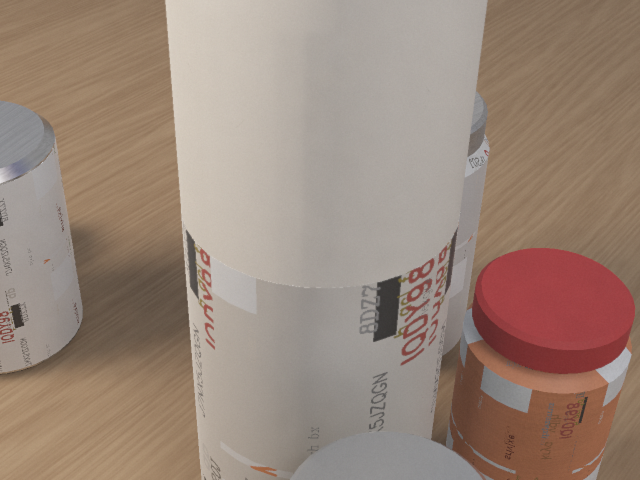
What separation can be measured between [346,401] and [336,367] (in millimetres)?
15

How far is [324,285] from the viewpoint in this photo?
0.914 ft

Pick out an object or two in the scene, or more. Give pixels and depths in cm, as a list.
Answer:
- jar (540, 366): 34.0 cm

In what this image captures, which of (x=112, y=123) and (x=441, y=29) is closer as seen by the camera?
(x=441, y=29)

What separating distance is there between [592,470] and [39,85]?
479 millimetres

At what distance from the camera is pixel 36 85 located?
696 mm

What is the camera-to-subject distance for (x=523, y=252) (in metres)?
0.374

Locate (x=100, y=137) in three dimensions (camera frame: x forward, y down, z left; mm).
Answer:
(641, -66, 142)

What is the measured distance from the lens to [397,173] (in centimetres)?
26.2

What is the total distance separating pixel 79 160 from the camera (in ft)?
2.029

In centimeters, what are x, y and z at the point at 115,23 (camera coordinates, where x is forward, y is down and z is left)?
(78.1, -17.0, 16.1)

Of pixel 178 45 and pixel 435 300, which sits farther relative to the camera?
pixel 435 300

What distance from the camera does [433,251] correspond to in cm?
29.0

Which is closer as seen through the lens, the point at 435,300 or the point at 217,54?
the point at 217,54

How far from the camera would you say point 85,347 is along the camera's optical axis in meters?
0.483

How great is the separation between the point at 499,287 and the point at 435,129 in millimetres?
112

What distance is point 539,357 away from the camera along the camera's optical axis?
1.109 ft

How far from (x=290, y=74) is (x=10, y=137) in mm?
225
